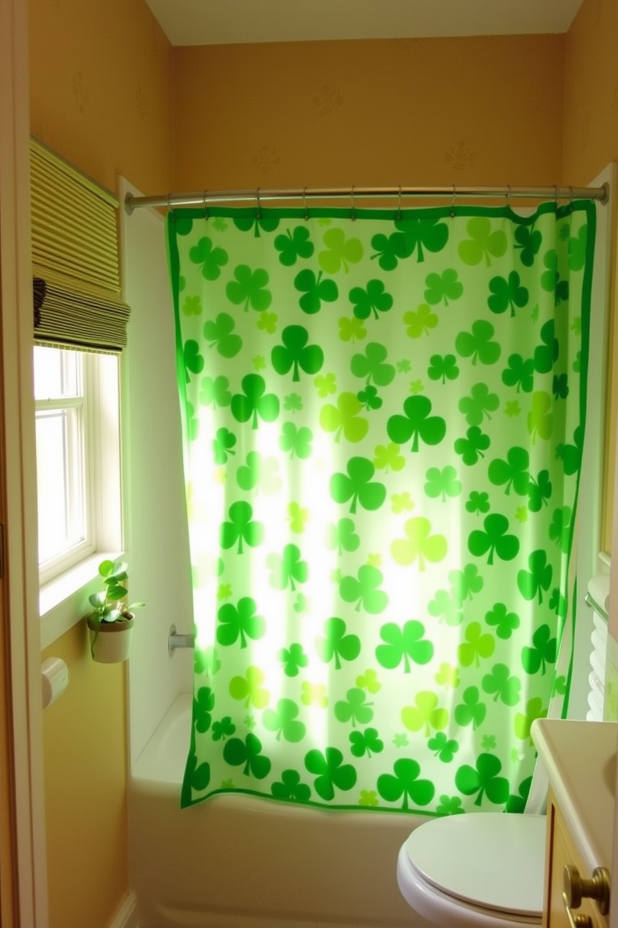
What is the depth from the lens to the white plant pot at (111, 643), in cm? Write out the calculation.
Edge pixels: (87, 625), (134, 625)
True size across the line of sight ~ 11.3 cm
Size in the image = 134 - 87 = 47 px
Focal length ~ 780 px
Depth = focal length * true size / size in the image = 780 * 11.3 / 47 = 187.5 cm
